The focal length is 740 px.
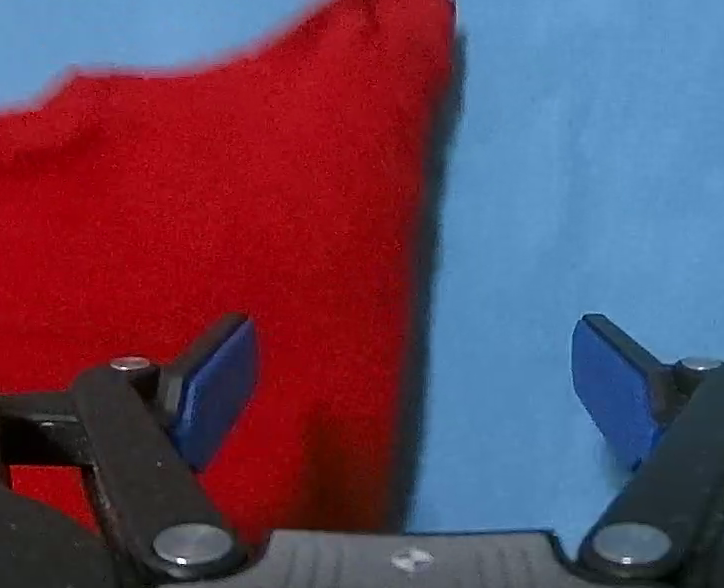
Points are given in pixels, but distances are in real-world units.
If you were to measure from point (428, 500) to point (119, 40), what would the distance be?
0.274m

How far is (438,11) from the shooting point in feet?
0.883

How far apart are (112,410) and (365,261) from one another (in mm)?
134

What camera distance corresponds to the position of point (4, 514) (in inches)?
2.47

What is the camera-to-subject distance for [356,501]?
171 mm

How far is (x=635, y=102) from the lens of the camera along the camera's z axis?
0.248 metres

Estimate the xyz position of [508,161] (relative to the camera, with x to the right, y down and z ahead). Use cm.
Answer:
(4.9, -4.4, 24.6)

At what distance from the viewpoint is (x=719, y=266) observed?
0.206 m

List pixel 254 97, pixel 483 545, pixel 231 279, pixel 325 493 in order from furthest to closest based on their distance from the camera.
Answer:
pixel 254 97 → pixel 231 279 → pixel 325 493 → pixel 483 545

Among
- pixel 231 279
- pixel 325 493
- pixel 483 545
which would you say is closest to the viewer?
pixel 483 545

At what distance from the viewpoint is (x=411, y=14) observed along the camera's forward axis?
0.869 ft

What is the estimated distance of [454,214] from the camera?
0.780 feet

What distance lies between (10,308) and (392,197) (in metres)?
0.127

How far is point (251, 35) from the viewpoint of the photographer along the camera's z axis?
319 millimetres

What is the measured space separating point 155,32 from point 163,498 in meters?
0.318

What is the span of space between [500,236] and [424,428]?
0.221ft

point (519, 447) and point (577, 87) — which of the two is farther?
point (577, 87)

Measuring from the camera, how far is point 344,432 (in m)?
0.182

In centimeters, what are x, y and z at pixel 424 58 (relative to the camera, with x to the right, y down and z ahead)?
(2.2, -8.3, 25.5)

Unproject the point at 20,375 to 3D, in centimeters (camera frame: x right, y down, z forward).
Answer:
(-10.1, 2.7, 20.4)

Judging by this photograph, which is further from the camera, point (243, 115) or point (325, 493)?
point (243, 115)

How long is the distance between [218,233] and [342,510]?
0.313 feet
